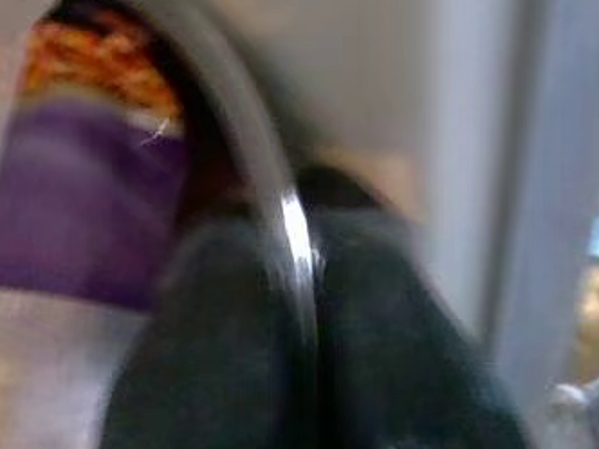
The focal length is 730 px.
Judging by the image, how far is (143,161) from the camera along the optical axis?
0.121 meters

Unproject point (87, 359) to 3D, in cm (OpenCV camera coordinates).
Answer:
(-3.3, 2.1, 11.2)

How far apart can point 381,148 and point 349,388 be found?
5.1 cm

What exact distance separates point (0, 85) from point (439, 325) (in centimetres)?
9.7

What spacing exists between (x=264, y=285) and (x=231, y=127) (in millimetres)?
34

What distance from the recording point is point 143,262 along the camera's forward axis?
0.114 m

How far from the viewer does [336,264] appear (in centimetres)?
7.4

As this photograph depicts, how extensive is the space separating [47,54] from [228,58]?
1.73 inches

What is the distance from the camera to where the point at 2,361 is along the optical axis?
0.372 ft

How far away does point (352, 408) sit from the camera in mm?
63

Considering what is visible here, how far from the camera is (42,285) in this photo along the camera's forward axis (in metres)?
0.114

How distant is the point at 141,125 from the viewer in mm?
123

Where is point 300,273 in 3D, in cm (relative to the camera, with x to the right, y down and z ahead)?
(0.0, 0.5, 7.8)

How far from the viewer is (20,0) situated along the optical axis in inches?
5.18

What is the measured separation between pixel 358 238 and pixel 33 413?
0.210 ft

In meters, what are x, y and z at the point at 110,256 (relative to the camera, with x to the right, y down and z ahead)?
(-0.030, 0.005, 0.114)

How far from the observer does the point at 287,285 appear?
76mm

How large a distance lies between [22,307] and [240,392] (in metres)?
0.065
